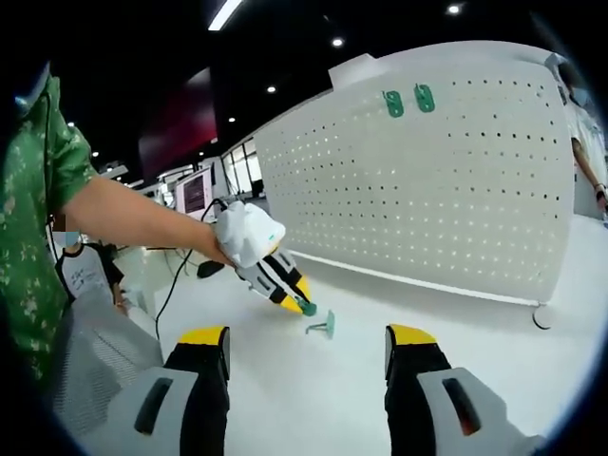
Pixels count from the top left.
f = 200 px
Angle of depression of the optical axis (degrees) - 16°
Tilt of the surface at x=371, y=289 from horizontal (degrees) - 0°
